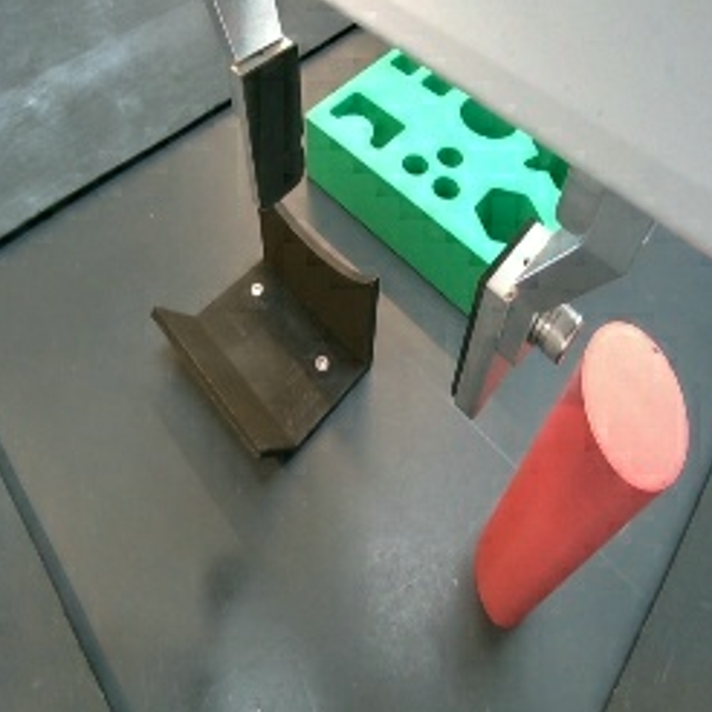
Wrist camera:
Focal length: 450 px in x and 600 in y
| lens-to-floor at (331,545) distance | 28.4 centimeters |
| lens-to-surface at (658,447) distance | 15.3 centimeters |
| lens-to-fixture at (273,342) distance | 34.3 centimeters |
